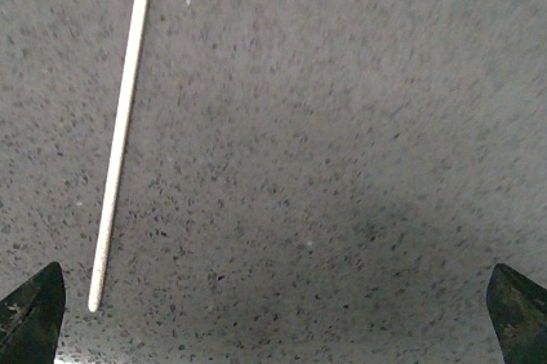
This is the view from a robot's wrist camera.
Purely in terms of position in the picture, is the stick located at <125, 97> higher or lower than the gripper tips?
Higher.
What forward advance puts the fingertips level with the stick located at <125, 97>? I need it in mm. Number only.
151
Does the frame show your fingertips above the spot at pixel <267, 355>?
Yes.
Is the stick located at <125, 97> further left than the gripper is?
Yes.
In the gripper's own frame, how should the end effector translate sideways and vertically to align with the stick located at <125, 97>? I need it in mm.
left by 54, down by 26
